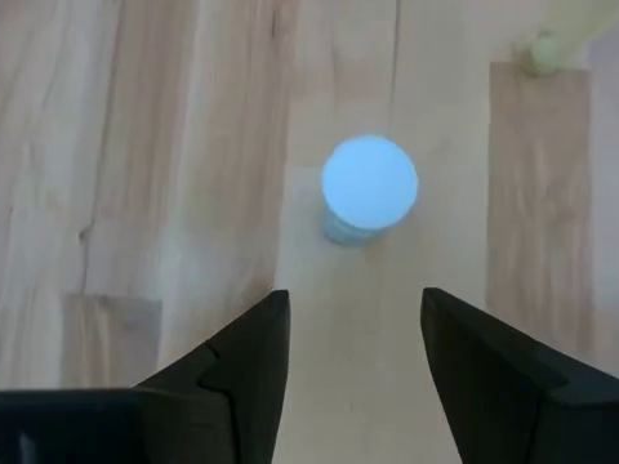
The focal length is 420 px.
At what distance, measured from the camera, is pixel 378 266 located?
0.17 m

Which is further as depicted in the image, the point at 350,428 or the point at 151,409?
the point at 350,428

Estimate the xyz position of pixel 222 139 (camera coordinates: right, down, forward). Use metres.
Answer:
(-0.037, -0.039, 0.178)

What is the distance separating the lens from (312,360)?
0.17m

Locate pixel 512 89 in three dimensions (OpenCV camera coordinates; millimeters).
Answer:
(91, -64, 184)

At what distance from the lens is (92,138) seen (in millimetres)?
177

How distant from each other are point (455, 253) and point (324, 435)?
91 mm

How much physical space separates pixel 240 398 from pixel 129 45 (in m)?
0.17

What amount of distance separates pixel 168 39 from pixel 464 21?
0.13 meters

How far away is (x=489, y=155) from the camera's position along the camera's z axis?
0.18m

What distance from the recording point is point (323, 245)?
0.17 m

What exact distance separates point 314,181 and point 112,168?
84mm

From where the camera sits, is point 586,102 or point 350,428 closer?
point 350,428

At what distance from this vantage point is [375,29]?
18.7 cm

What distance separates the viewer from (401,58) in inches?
7.28

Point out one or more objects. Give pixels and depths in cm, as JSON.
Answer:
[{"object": "blue-capped bottle", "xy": [370, 187], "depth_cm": 11.2}]

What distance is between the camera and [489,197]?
177 millimetres

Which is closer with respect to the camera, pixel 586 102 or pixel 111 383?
pixel 111 383
